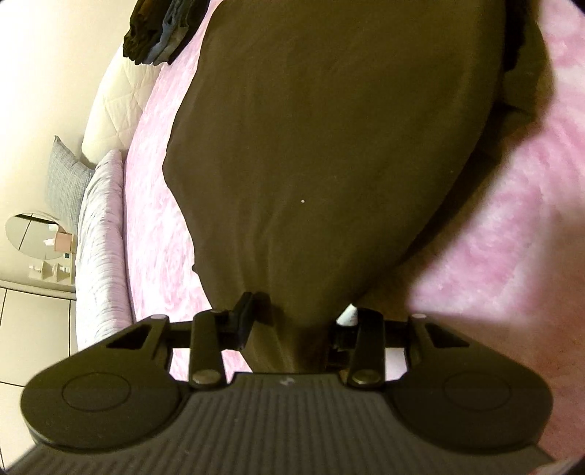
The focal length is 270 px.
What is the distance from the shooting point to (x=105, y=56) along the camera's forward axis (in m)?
0.857

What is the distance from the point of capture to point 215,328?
0.090 metres

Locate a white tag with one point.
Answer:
(347, 315)

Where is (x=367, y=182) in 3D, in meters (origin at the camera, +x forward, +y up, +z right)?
(0.117, 0.025, 0.035)

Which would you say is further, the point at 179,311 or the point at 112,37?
the point at 112,37

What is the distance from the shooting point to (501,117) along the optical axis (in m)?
0.084

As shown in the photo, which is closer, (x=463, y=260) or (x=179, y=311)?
(x=463, y=260)

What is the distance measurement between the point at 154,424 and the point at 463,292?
0.118 meters

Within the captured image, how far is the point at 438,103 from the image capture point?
0.309 feet

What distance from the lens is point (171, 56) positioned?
2.459 feet

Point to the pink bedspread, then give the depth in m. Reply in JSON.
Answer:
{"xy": [512, 219], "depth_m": 0.085}

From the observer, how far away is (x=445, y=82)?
9.1 cm

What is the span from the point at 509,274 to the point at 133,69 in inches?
50.36

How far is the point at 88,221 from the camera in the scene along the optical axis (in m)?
0.717

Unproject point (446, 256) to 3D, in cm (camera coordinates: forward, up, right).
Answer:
(10.8, -0.7, 7.0)

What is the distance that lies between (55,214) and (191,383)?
1.362 m

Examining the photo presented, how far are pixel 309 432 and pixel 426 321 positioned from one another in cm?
6.2

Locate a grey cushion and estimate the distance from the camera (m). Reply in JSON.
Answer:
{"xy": [69, 182], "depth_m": 0.878}

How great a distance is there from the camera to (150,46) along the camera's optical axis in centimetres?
62.5

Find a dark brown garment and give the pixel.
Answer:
[329, 145]

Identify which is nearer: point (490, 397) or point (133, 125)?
point (490, 397)
